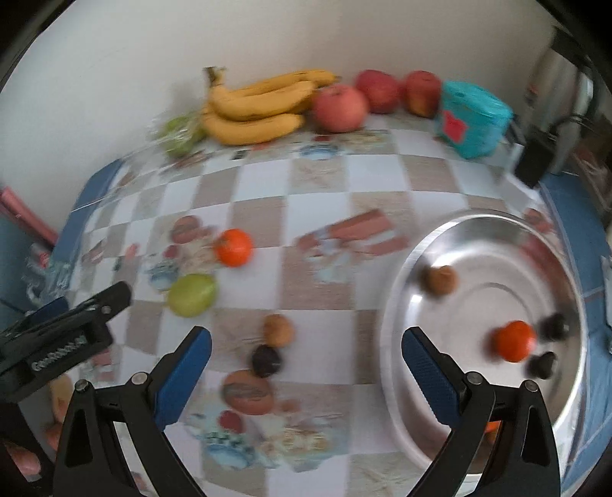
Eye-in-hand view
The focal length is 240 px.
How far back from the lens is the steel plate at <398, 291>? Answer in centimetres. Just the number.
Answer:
15.9
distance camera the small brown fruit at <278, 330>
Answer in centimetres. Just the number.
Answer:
17.1
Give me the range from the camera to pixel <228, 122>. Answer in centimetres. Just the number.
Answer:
29.3
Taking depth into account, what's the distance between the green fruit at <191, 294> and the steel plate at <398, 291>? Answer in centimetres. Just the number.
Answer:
17.0
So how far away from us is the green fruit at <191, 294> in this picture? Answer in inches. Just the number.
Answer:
7.4
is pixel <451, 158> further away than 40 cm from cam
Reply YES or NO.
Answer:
NO.
